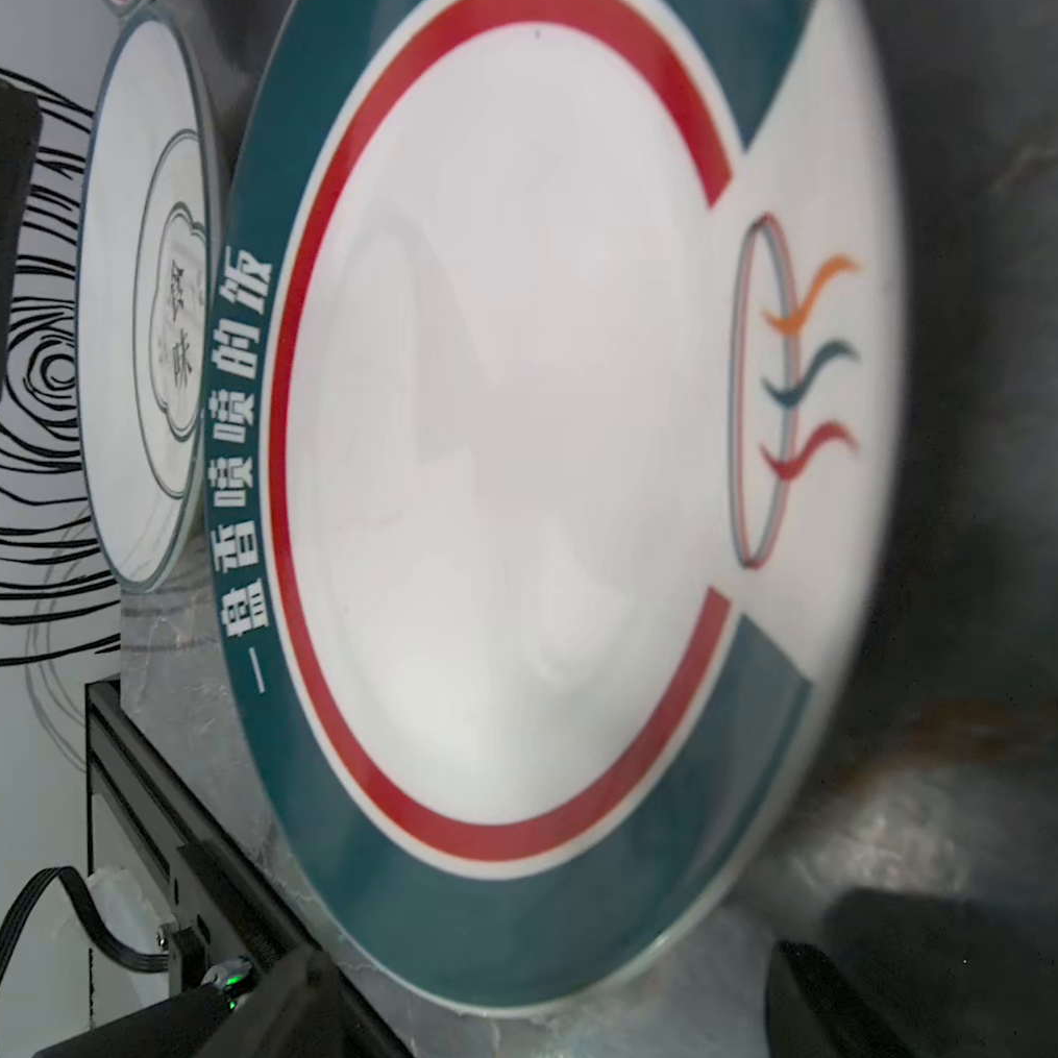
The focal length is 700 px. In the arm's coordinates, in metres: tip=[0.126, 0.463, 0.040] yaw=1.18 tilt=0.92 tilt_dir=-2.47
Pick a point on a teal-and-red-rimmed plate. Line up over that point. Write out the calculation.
Teal-and-red-rimmed plate: at (554, 378)
Spot straight below the gripper: (605, 956)
Offset right in the image: about -0.028 m
Offset up in the image: about 0.083 m
Image right, in the arm's axes = (cos(yaw), sin(yaw)) = (cos(1.18), sin(1.18)) = (0.381, 0.925)
Image up, in the arm's axes = (-sin(yaw), cos(yaw)) = (-0.925, 0.381)
Move = offset right * image right + offset up * image up = -0.028 * (0.381, 0.925) + 0.083 * (-0.925, 0.381) = (-0.087, 0.006) m
Target = tip + move = (0.126, 0.463) + (-0.087, 0.006) = (0.039, 0.469) m
Length of the move = sqrt((-0.087)^2 + 0.006^2) = 0.087 m
Lined up before the move (within 0.02 m)? 0.087 >= 0.02, so no
